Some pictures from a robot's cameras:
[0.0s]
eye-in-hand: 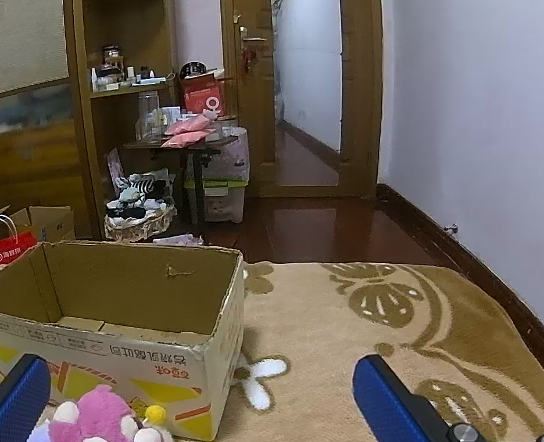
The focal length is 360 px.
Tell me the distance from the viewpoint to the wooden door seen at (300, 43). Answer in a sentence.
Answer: From where the picture was taken, the wooden door seen at (300, 43) is about 1.90 metres away.
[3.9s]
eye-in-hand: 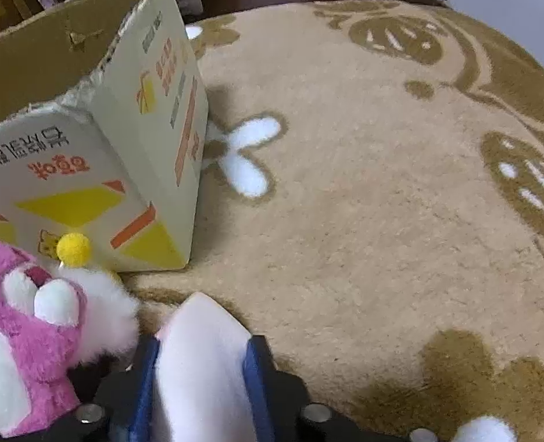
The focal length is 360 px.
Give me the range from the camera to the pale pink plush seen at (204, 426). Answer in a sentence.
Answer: In this image, the depth of the pale pink plush seen at (204, 426) is roughly 0.08 metres.
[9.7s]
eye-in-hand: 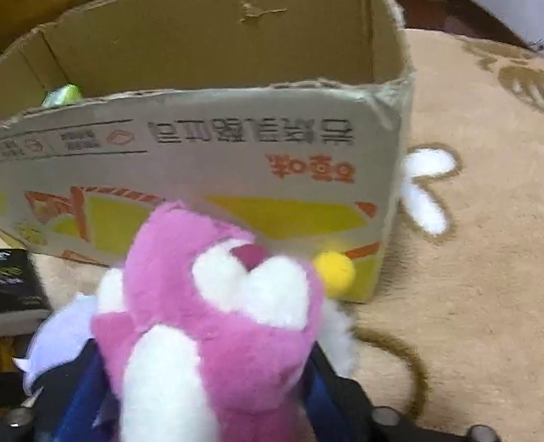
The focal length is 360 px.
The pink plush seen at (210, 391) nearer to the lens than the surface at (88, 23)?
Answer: yep
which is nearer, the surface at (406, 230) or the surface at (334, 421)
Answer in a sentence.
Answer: In the comparison between the surface at (406, 230) and the surface at (334, 421), the closer to the camera is the surface at (334, 421).
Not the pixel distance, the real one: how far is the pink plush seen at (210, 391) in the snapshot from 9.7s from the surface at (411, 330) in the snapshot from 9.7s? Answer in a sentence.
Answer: The Euclidean distance from the pink plush seen at (210, 391) in the snapshot from 9.7s to the surface at (411, 330) in the snapshot from 9.7s measures 0.11 metres.
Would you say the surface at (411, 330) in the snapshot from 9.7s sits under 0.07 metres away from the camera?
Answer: nope
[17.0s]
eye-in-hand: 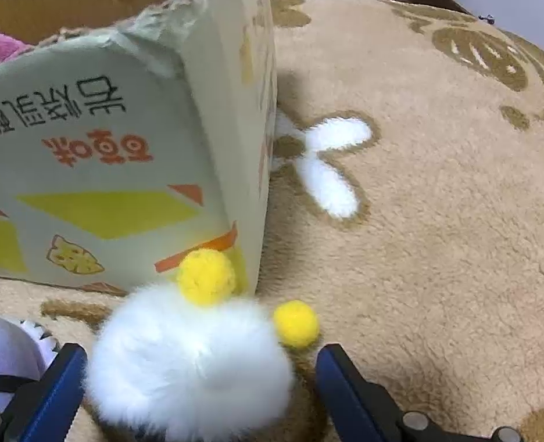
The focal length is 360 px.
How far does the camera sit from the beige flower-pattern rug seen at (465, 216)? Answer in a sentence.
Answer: The estimated depth of the beige flower-pattern rug seen at (465, 216) from the camera is 0.15 metres.
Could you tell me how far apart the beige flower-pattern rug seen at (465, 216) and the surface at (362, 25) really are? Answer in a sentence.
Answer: distance from the beige flower-pattern rug seen at (465, 216) to the surface at (362, 25) is roughly 0.19 metres
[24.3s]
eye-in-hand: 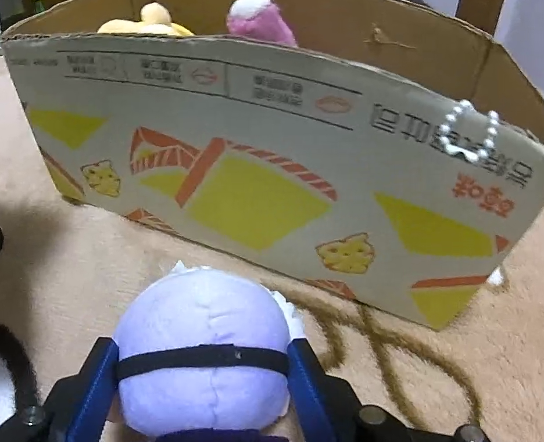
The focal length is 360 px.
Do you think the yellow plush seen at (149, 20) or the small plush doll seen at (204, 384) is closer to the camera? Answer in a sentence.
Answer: Between the yellow plush seen at (149, 20) and the small plush doll seen at (204, 384), the one that comes first in depth is the small plush doll.
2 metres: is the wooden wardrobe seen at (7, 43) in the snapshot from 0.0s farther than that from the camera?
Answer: nope
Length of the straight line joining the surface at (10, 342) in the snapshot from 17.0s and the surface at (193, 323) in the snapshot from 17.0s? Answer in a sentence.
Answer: From the surface at (10, 342) in the snapshot from 17.0s to the surface at (193, 323) in the snapshot from 17.0s it is 0.08 metres.
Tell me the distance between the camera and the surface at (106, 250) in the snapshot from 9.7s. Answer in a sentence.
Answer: The surface at (106, 250) in the snapshot from 9.7s lies at roughly 0.17 metres from the camera.
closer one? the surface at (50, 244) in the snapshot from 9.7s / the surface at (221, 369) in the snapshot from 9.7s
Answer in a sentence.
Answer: Between the surface at (221, 369) in the snapshot from 9.7s and the surface at (50, 244) in the snapshot from 9.7s, the nearer to the camera turns out to be the surface at (221, 369) in the snapshot from 9.7s.
